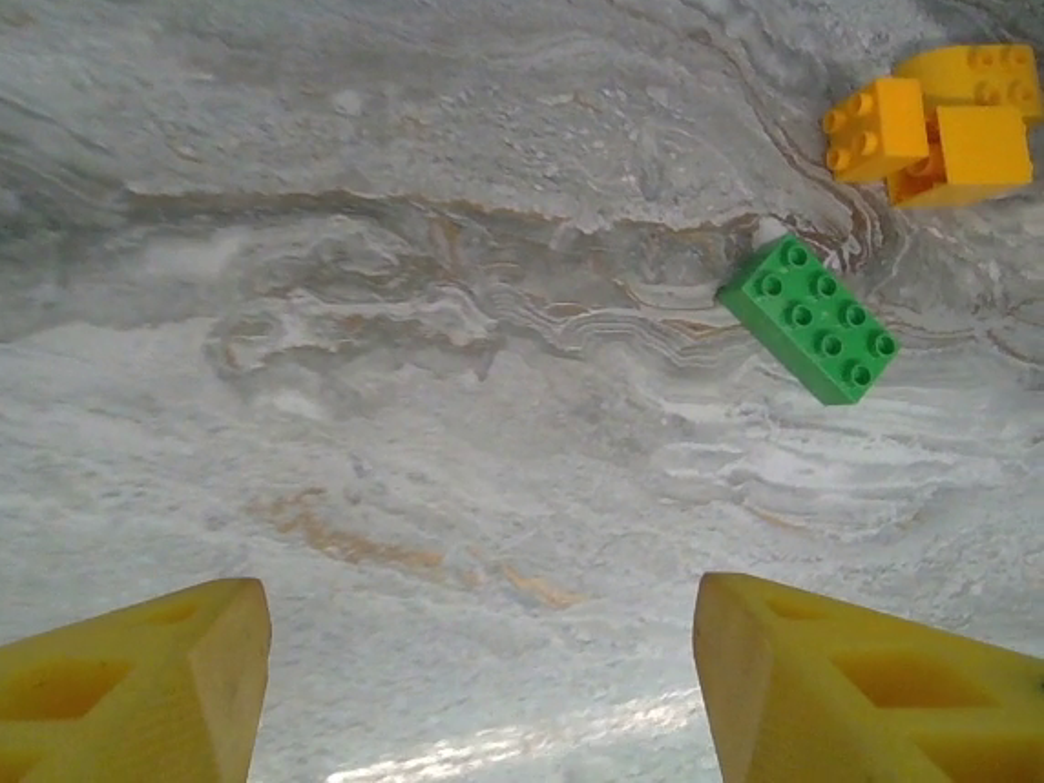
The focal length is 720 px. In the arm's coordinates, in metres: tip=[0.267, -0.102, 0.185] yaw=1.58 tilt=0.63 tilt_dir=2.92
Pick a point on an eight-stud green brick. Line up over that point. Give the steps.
Eight-stud green brick: at (785, 298)
Where the gripper would land: (404, 518)
Offset right in the picture ≈ 0.142 m
Offset up in the picture ≈ 0.081 m
Picture right, in the arm's axes = (cos(yaw), sin(yaw)) = (cos(1.58), sin(1.58)) = (-0.009, 1.000)
Picture up, in the arm's axes = (-sin(yaw), cos(yaw)) = (-1.000, -0.009)
Move = offset right × picture right + offset up × picture up = 0.142 × (-0.009, 1.000) + 0.081 × (-1.000, -0.009) = (-0.082, 0.141) m
Goal = tip + move = (0.267, -0.102) + (-0.082, 0.141) = (0.185, 0.039) m
Distance to move = √((-0.082)² + 0.141²) = 0.163 m
Already lined up (within 0.02 m)? 0.163 ≥ 0.02, so no
